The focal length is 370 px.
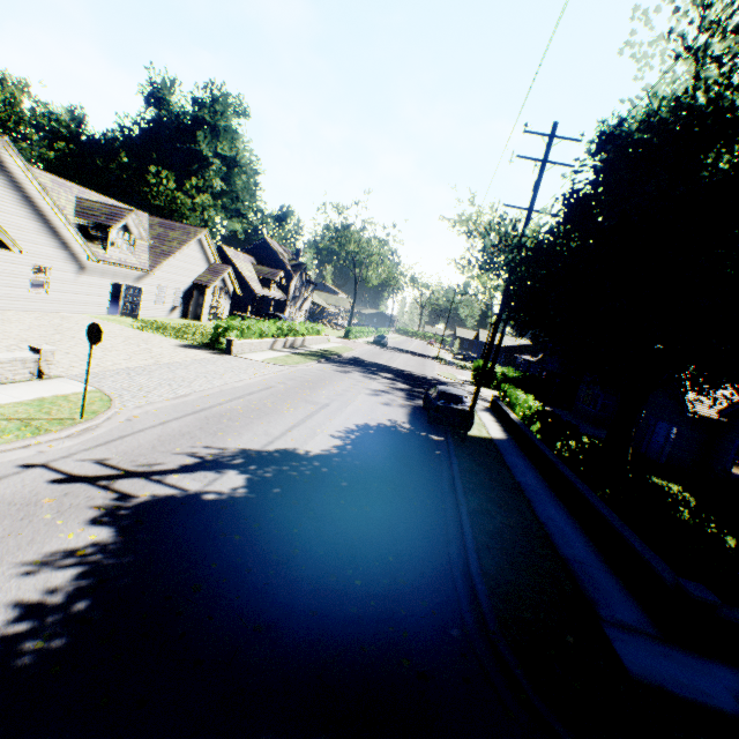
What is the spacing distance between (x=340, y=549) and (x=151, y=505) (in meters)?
3.37

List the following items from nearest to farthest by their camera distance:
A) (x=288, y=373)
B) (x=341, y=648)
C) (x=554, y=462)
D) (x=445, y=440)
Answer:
(x=341, y=648) → (x=554, y=462) → (x=445, y=440) → (x=288, y=373)

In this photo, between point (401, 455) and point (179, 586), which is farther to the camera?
point (401, 455)

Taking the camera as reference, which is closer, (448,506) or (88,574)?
(88,574)

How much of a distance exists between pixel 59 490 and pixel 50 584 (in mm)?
2265

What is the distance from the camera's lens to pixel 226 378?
15.8m

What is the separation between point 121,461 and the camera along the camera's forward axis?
760cm

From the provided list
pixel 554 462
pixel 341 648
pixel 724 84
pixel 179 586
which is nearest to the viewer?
pixel 341 648

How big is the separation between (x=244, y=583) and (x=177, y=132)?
76.7 m

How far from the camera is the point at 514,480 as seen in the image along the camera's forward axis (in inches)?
465

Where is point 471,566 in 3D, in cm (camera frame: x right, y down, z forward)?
(188, 362, 679)

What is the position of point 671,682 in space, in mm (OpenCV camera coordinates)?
(4277, 4441, 5234)

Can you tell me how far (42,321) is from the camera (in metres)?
18.0

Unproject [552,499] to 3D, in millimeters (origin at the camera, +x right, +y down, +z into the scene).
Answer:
(5479, 3889, 11062)

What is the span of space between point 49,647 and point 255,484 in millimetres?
4254

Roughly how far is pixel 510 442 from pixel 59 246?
25.6 metres

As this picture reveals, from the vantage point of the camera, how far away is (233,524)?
645cm

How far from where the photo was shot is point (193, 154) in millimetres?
60500

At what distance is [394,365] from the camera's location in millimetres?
35656

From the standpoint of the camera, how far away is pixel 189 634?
14.1ft

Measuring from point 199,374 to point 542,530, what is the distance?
13315 mm

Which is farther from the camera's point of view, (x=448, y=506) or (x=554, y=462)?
(x=554, y=462)

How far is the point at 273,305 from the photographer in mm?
51625
